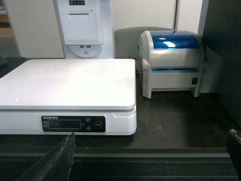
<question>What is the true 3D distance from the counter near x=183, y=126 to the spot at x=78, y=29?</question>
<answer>17.4 inches</answer>
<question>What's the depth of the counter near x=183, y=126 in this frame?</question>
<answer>17.2 inches</answer>
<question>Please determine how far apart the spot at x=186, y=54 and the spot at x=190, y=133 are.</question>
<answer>8.4 inches</answer>
